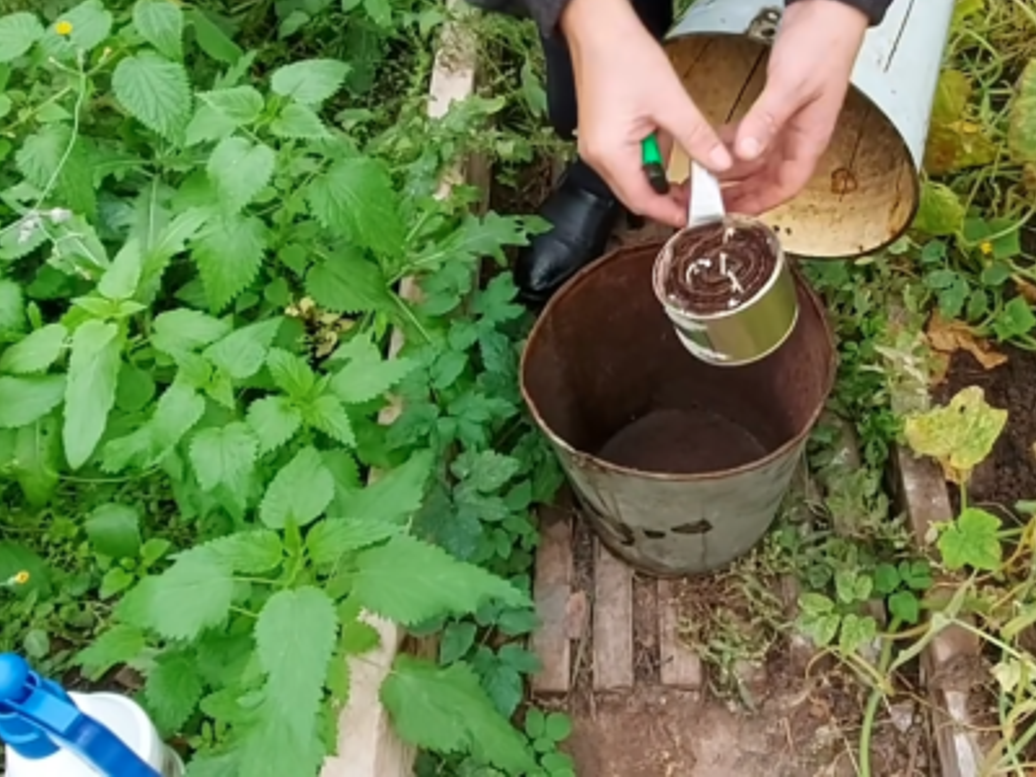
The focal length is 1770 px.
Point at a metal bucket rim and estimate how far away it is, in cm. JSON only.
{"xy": [664, 475], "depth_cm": 144.8}
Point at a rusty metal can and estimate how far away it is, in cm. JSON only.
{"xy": [744, 314], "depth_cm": 137.1}
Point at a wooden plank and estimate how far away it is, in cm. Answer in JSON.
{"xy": [552, 604], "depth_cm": 168.4}
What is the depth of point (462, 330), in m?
1.64
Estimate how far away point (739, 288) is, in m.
1.40
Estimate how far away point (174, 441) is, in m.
1.46
